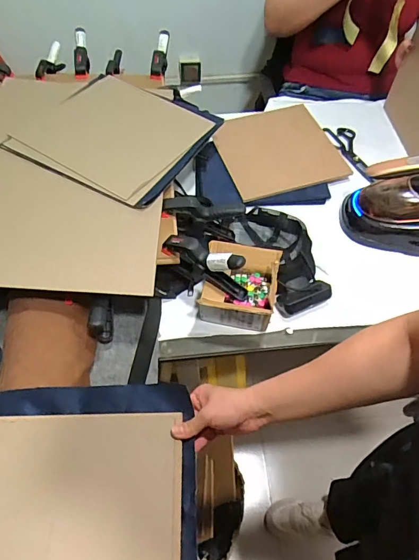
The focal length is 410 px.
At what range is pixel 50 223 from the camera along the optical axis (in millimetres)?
708

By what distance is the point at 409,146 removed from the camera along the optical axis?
4.015 ft

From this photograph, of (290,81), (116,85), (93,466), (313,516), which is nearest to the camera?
(93,466)

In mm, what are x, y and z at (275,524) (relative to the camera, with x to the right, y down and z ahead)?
(188, 701, 1176)

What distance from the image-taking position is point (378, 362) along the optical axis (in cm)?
46.5

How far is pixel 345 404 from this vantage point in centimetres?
49.2

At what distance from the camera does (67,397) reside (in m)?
0.587

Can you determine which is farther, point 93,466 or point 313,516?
point 313,516

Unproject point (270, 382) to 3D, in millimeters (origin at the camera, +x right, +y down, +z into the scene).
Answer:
(80, 134, 533)

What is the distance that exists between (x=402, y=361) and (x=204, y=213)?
17.83 inches

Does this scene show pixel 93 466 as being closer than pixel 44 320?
Yes

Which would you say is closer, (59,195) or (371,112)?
(59,195)

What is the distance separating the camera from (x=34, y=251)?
66.0cm

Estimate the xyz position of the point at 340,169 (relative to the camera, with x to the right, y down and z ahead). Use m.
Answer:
(0.333, -0.282, 1.042)

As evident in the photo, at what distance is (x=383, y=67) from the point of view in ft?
4.257

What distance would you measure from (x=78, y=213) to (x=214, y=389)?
39.2 cm

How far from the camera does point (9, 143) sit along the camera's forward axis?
806 mm

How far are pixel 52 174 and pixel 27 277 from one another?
256mm

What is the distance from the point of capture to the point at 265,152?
1.030 metres

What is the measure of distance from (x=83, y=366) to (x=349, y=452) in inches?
39.69

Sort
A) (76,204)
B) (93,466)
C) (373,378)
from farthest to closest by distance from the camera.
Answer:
(76,204), (93,466), (373,378)

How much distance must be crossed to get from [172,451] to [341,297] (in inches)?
23.04

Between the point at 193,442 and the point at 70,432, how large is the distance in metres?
0.168
